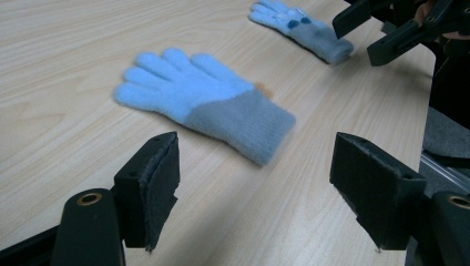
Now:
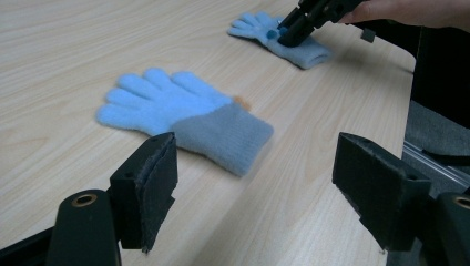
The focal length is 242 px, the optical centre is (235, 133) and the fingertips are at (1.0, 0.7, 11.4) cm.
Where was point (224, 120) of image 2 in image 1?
[246, 107]
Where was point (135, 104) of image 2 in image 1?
[155, 85]
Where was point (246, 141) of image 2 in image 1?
[269, 130]
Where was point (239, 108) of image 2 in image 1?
[262, 95]
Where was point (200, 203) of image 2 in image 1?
[220, 191]
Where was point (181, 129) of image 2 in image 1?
[202, 113]
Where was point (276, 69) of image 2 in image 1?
[296, 58]
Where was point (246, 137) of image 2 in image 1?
[269, 126]
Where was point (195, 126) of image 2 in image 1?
[217, 112]
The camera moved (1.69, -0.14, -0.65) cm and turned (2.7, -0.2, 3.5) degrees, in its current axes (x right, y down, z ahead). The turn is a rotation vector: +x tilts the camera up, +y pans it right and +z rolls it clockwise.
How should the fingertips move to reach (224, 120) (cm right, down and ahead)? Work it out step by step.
Match in image 1: (246, 107)
Lens distortion: small
Corrected for the turn = (246, 107) rotated by (-2.7, 0.2, -3.5) degrees = (246, 118)
Parallax in x = 246 - 224 = 22 px
Pixels from centre = 246 - 235 = 11 px
Depth = (focal length * move right - pixels from centre * move ahead) / parallax = (242 * 1.69 - 11 * (-0.65)) / 22 = (408.98 - (-7.15)) / 22 = 416.13 / 22 = 18.9 cm
Right of the camera = (x - centre x) * depth / focal length = (224 - 235) * 18.9 / 242 = -0.9 cm
Down from the camera = (y - centre y) * depth / focal length = (120 - 133) * 18.9 / 242 = -1.0 cm
Offset = (right, down, depth) - fingertips = (-0.9, -1.0, 18.9) - (1.0, 0.7, 11.4) = (-1.9, -1.7, 7.5) cm
Would the fingertips close on that exact spot? no
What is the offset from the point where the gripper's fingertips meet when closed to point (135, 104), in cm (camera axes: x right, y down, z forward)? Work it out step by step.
Match in image 1: (155, 85)
Lens distortion: small
Corrected for the turn = (155, 85) rotated by (-2.7, 0.2, -3.5) degrees = (154, 102)
Parallax in x = 154 - 135 = 19 px
Pixels from centre = 154 - 235 = -81 px
Depth = (focal length * move right - pixels from centre * move ahead) / parallax = (242 * 1.69 - (-81) * (-0.65)) / 19 = (408.98 - 52.65) / 19 = 356.33 / 19 = 18.8 cm
Right of the camera = (x - centre x) * depth / focal length = (135 - 235) * 18.8 / 242 = -7.8 cm
Down from the camera = (y - centre y) * depth / focal length = (104 - 133) * 18.8 / 242 = -2.3 cm
Offset = (right, down, depth) - fingertips = (-7.8, -2.3, 18.8) - (1.0, 0.7, 11.4) = (-8.8, -3.0, 7.4) cm
Would the fingertips close on that exact spot? no
